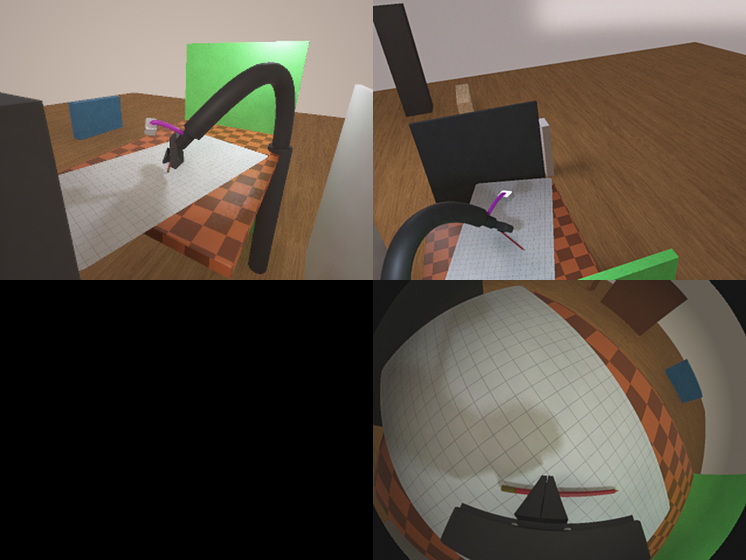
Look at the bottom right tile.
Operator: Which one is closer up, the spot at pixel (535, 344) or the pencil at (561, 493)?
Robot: I'd say the pencil at (561, 493).
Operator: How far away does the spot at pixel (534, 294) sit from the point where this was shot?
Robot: Roughly 16.3 cm from the viewpoint.
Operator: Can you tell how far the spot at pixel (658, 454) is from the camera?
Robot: Roughly 18.5 cm.
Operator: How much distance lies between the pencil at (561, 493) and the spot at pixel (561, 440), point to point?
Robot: It comes to 5.8 cm.
